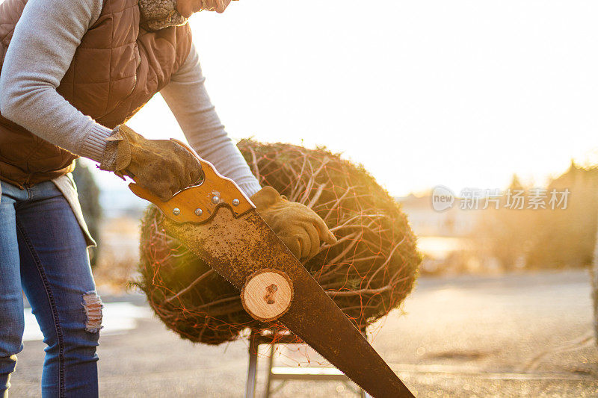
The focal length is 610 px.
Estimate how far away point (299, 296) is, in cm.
108.9
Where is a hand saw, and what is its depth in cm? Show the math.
Pixel: (268, 274)
Opposite edges: (129, 184), (412, 395)
Size in the image = √((412 − 129)² + (395 − 184)²) = 353 px
True size ≈ 61.6 cm
Depth = focal length × true size / size in the image = 610 × 61.6 / 353 = 106.4 cm
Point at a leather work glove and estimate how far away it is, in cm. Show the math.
Pixel: (151, 162)
Opposite edges: (106, 146), (199, 179)
Size in the image = √((199 − 106)² + (179 − 146)²) = 99 px
True size ≈ 16.0 cm
Depth = focal length × true size / size in the image = 610 × 16.0 / 99 = 98.6 cm
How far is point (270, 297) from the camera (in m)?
1.073
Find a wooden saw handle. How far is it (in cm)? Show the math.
Pixel: (200, 196)
Opposite edges: (134, 193), (247, 196)
Size in the image = √((247 − 134)² + (196 − 193)²) = 113 px
True size ≈ 19.1 cm
Depth = focal length × true size / size in the image = 610 × 19.1 / 113 = 103.1 cm
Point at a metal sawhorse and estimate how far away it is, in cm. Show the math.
Pixel: (286, 370)
Opposite edges: (249, 358), (368, 394)
Size in the image = √((368 − 249)² + (394 − 358)²) = 124 px
True size ≈ 32.7 cm
Depth = focal length × true size / size in the image = 610 × 32.7 / 124 = 160.9 cm
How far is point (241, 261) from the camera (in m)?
1.070
